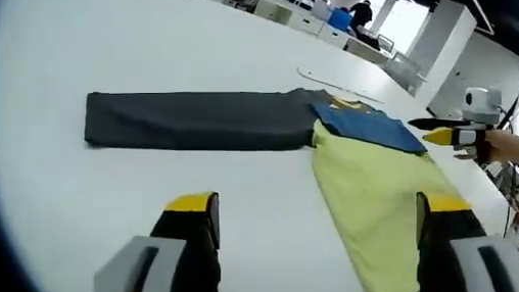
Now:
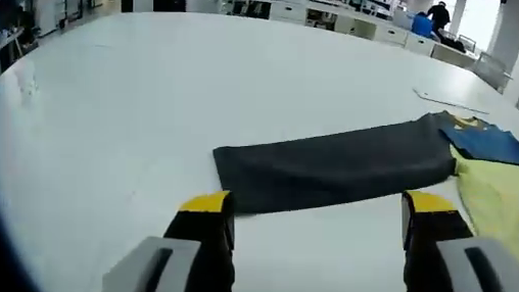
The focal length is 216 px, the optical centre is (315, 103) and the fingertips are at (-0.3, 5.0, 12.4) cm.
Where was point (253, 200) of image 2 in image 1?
[105, 136]
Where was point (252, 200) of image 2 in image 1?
[104, 137]
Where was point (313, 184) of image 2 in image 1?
[160, 131]
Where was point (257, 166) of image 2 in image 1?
[118, 111]
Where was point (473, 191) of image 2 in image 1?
[329, 164]
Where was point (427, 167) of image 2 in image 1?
[277, 133]
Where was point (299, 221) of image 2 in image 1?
[137, 160]
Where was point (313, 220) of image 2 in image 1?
[149, 161]
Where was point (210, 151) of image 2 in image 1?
[86, 95]
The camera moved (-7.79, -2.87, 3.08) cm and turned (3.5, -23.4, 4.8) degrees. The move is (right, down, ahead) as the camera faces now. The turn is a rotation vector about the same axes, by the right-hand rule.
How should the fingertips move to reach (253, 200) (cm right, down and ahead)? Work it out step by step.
In image 1: (105, 136)
Lens distortion: too large to triangulate
Depth by eye: about 17.9 cm
Right of the camera: about -5.7 cm
Down from the camera: about 9.0 cm
Offset = (right, down, depth) - fingertips = (-5.7, 9.0, 17.9) - (-0.3, 5.0, 12.4) = (-5.4, 4.0, 5.5) cm
Between the fingers? no
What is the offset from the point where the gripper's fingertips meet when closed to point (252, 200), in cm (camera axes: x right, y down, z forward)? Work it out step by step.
In image 1: (104, 137)
Lens distortion: too large to triangulate
Depth by eye: about 17.8 cm
Right of the camera: about -5.8 cm
Down from the camera: about 9.0 cm
Offset = (right, down, depth) - fingertips = (-5.8, 9.0, 17.8) - (-0.3, 5.0, 12.4) = (-5.5, 4.0, 5.4) cm
Between the fingers? no
